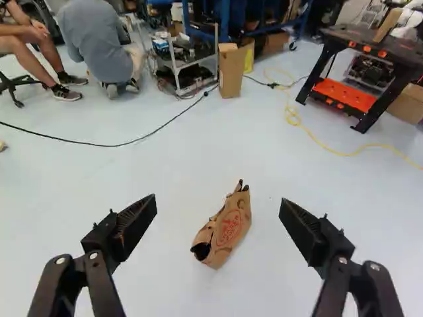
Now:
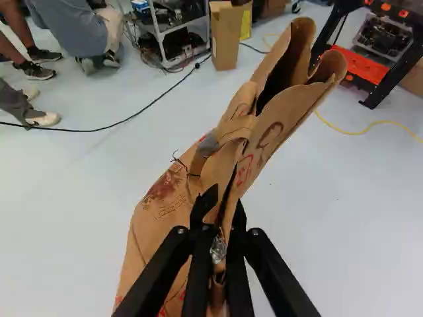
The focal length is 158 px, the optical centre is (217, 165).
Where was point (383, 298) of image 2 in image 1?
hidden
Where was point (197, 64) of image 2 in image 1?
[205, 92]
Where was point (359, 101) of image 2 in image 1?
[350, 126]
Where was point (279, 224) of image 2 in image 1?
[279, 234]
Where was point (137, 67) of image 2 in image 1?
[154, 93]
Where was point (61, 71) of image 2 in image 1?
[87, 94]
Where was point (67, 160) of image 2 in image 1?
[89, 171]
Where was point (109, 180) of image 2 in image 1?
[125, 189]
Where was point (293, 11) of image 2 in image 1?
[290, 49]
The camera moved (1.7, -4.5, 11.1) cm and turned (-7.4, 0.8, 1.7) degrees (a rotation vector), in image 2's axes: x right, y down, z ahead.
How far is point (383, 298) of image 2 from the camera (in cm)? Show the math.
Match in image 1: hidden, so can't triangulate
Depth ~ 65.4 cm
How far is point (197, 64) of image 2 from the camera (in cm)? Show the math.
Match in image 1: (205, 92)
Lens distortion: small
Corrected for the turn = (205, 92) rotated by (7.4, -0.8, -1.7) degrees = (199, 66)
Disparity in x = 199 - 197 = 2 px, too small to triangulate
Depth ~ 149.0 cm
